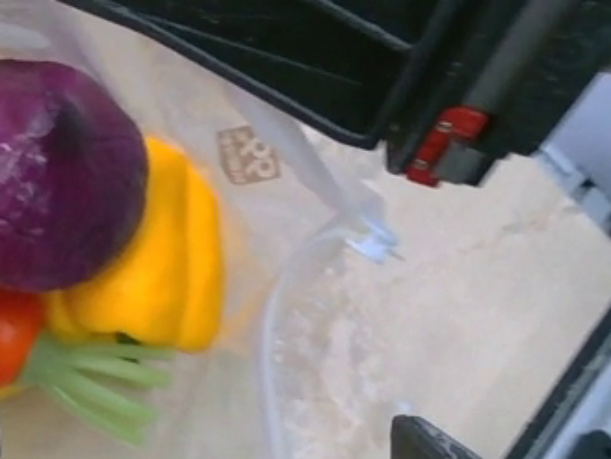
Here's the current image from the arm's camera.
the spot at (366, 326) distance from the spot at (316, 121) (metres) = 0.299
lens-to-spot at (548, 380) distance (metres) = 0.488
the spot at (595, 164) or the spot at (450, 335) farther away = spot at (595, 164)
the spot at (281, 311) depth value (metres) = 0.435
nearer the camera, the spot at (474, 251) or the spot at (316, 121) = spot at (316, 121)
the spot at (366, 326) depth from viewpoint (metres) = 0.452
